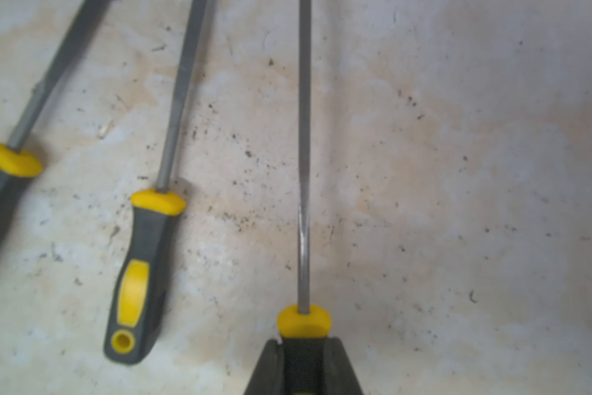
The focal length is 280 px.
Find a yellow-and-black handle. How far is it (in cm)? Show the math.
Position in the image: (142, 281)
Edges: (127, 363), (160, 193)
Span in the image = √((160 − 127)² + (363 − 193)²) = 173 px
Actual span ≈ 5.7 cm
Distance = focal length × actual span / span in the image = 280 × 5.7 / 173 = 9.2 cm
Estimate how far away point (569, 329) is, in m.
0.11
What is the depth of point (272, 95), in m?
0.10
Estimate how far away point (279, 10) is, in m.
0.10
